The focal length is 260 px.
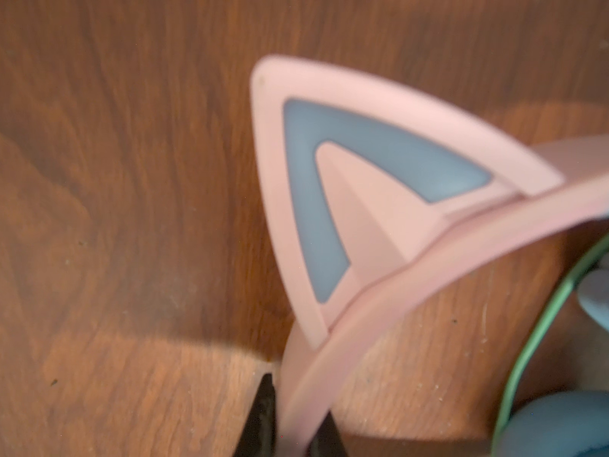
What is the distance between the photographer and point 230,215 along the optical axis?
0.08m

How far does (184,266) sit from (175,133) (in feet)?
0.13

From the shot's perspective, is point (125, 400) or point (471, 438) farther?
point (471, 438)

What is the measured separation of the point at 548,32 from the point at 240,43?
3.43 inches

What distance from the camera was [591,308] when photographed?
101 millimetres

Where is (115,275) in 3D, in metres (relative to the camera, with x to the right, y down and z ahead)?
(-0.066, 0.015, 0.086)

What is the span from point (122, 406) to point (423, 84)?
0.16m

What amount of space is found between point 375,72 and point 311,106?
3.6cm

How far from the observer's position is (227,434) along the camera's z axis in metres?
0.11

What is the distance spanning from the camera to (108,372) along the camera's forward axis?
97 millimetres

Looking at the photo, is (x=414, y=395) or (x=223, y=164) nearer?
(x=223, y=164)

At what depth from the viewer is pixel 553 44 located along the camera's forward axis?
0.08m

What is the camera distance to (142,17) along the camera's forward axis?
0.218ft

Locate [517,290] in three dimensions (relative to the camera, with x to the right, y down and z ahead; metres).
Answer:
(0.083, 0.023, 0.105)

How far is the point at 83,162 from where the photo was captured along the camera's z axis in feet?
0.24

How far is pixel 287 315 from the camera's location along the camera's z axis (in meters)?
0.10

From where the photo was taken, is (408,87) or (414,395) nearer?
(408,87)

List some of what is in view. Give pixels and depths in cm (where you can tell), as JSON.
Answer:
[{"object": "cat ear", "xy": [326, 189], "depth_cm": 5.5}, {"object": "pink headband", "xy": [445, 253]}]
